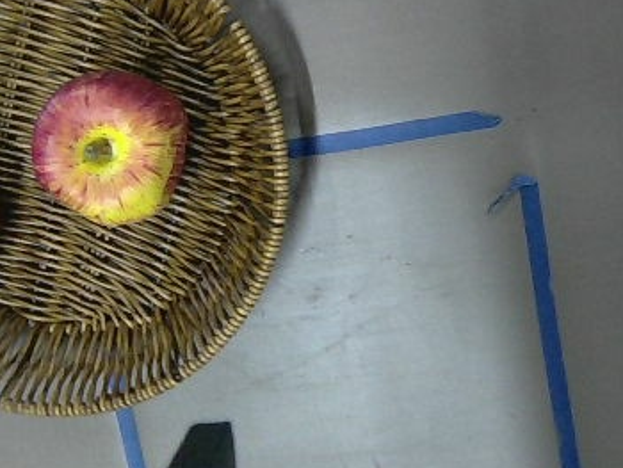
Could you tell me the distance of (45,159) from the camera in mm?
382

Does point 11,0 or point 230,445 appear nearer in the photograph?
point 230,445

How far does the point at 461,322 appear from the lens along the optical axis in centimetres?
43.8

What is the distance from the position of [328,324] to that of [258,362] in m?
0.044

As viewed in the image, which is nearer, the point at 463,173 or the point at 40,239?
the point at 463,173

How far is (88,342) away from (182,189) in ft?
0.325

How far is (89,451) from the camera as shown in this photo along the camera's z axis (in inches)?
19.52

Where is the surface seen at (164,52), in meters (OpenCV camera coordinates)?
(-0.073, -0.092, 0.425)

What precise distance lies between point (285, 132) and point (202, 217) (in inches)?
2.47

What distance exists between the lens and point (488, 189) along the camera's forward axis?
41.8cm

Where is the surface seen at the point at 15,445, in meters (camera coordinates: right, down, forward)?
(-0.166, 0.119, 0.503)

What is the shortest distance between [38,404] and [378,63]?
24.3cm

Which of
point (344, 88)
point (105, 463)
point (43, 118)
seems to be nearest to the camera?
point (43, 118)

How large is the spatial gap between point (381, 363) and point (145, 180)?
162 millimetres

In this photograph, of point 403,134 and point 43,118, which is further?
point 403,134

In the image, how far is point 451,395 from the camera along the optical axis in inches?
17.70

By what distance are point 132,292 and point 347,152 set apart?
5.49 inches

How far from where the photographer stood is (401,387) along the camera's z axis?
453 mm

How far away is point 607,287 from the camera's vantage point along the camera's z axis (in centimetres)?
42.0

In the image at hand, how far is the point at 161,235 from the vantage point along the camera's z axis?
17.65 inches

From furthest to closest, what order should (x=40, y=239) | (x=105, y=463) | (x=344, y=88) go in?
1. (x=105, y=463)
2. (x=40, y=239)
3. (x=344, y=88)

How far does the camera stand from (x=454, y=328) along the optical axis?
440mm

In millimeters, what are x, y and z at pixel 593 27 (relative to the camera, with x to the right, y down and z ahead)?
(137, -100, 387)
